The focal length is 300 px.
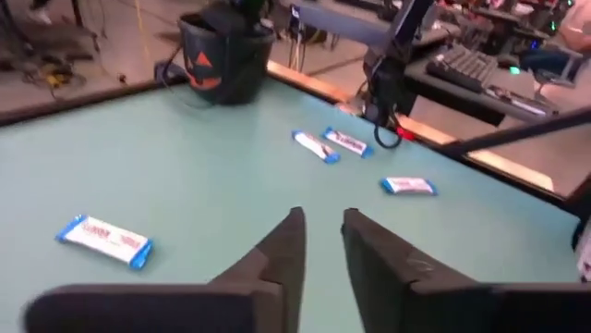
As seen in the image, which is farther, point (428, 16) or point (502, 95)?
point (502, 95)

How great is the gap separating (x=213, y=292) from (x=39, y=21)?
4.42 meters

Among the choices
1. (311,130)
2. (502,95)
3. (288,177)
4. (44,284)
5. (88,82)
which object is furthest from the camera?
(88,82)

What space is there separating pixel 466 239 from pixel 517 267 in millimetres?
67

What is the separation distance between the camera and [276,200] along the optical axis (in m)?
0.40

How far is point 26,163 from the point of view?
36.1 cm

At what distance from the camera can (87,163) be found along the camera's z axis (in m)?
0.38

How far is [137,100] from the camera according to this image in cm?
53.2

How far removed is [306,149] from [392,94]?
20.1 centimetres

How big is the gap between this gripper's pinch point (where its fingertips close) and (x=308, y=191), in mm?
316

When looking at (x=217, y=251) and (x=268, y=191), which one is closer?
(x=217, y=251)

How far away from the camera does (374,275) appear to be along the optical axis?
73 millimetres

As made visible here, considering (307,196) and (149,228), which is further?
(307,196)

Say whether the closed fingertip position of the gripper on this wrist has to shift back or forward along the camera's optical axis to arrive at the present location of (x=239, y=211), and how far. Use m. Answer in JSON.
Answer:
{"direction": "forward", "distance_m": 0.259}

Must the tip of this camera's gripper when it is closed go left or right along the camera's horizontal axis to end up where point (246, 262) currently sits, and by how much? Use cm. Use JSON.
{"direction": "left", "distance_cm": 2.2}

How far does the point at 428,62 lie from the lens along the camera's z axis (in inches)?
38.92

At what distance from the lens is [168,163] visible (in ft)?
1.36

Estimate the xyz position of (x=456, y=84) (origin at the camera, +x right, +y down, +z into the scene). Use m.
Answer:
(0.491, -0.263, 0.919)

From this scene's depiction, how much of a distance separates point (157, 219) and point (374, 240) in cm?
31.3

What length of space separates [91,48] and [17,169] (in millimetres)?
3410

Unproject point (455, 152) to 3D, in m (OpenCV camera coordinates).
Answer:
(0.305, -0.034, 0.575)

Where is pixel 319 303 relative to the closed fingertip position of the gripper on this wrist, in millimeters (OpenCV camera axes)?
(10, 112, 183)

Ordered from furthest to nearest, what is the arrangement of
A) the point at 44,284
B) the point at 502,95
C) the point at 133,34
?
the point at 133,34 → the point at 502,95 → the point at 44,284

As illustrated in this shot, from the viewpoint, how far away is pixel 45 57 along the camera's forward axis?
104.15 inches

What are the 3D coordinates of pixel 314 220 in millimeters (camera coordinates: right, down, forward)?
(21, 65, 381)

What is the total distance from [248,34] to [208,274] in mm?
406

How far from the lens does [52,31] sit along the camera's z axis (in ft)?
10.02
